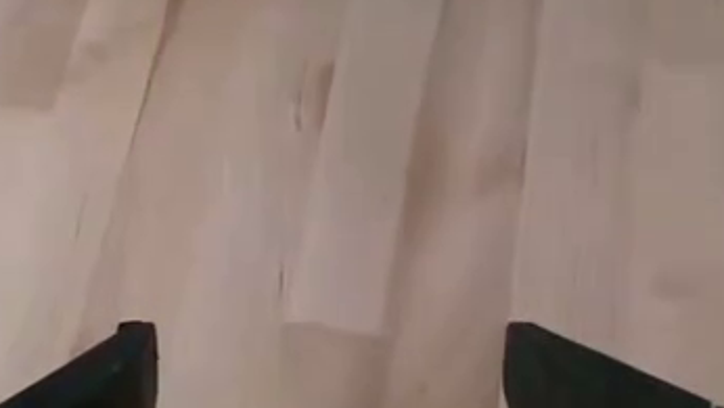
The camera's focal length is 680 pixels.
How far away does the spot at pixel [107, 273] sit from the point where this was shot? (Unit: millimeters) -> 301
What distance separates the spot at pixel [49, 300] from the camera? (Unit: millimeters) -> 297
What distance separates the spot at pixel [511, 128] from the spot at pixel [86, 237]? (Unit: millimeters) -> 203
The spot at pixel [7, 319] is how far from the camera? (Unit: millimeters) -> 295
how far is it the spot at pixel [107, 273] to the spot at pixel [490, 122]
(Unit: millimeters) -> 190
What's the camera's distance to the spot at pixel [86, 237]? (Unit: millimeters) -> 307
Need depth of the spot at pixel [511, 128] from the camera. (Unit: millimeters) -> 321
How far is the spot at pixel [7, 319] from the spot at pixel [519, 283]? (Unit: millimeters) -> 232
